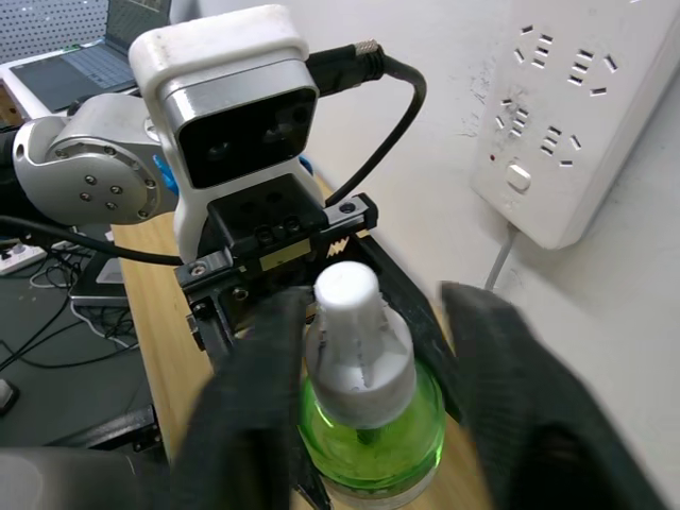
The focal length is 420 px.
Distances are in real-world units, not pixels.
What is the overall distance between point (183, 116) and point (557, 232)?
223mm

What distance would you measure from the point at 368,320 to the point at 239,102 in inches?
2.56

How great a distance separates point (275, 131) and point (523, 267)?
271mm

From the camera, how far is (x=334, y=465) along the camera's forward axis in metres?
0.110

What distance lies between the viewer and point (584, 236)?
0.899 ft

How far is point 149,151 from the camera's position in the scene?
0.681 ft

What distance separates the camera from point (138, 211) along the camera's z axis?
0.232 m

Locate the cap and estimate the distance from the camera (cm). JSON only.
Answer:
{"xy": [356, 329], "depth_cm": 9.2}

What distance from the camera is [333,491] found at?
11.3 cm

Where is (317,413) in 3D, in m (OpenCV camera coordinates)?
(-0.006, 0.043, 0.111)

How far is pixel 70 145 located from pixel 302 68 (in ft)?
0.486

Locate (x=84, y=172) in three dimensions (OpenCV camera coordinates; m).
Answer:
(-0.129, -0.040, 0.206)

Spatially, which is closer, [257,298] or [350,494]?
[350,494]

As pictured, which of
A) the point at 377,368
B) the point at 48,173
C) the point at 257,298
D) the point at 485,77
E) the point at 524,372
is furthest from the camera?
the point at 485,77

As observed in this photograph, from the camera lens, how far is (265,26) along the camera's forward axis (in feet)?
0.365

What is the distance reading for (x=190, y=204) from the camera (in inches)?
5.89

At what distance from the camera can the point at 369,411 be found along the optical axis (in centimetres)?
10.0

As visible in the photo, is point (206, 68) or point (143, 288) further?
point (143, 288)
